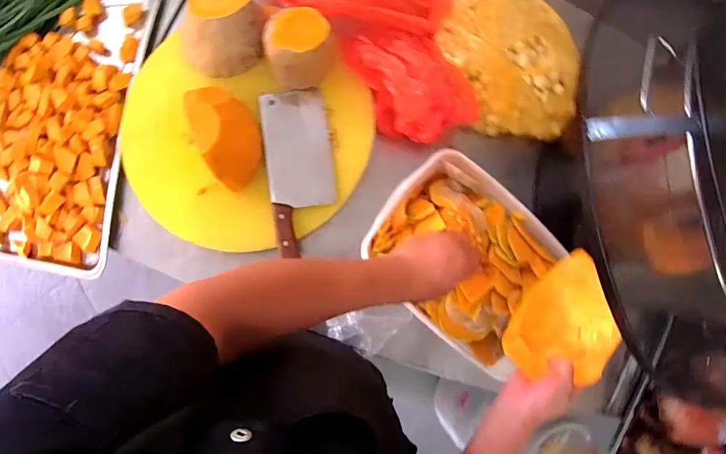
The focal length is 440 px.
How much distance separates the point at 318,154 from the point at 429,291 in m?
0.29

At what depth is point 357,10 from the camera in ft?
2.00

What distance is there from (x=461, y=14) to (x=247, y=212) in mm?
463

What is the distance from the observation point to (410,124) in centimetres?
65.2

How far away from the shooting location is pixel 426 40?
68.3cm

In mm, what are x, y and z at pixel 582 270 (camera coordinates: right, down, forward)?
(295, 60, 536)

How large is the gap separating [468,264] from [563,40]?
489 mm

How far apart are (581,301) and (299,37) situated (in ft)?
1.73

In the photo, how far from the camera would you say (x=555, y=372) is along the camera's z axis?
466mm

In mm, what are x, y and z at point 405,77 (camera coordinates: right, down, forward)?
(59, -200, 564)

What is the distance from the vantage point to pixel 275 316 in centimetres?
36.1

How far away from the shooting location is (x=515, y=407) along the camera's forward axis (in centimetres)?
43.4

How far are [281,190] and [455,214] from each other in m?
0.26

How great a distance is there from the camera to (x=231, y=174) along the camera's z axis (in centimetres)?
59.1

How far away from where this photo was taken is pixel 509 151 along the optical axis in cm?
76.6

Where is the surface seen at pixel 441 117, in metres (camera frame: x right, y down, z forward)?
(0.118, -0.162, 0.631)

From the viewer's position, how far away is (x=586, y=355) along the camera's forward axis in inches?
19.99

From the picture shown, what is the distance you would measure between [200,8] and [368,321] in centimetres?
53.9
